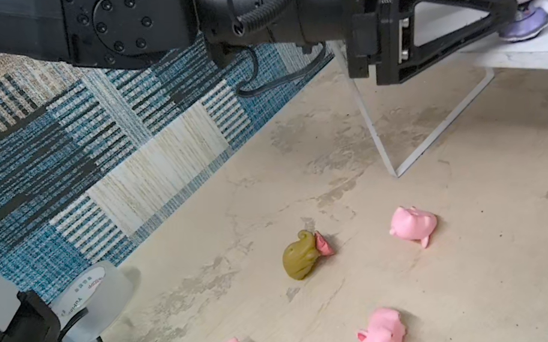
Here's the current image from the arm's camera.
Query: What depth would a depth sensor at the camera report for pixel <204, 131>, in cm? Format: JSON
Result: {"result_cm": 84.7}
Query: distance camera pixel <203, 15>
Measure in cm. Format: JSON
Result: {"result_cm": 28.1}
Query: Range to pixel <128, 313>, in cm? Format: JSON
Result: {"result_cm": 58.5}
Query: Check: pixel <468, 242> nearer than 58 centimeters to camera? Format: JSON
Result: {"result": true}
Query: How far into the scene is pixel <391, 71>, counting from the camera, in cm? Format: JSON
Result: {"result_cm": 24.3}
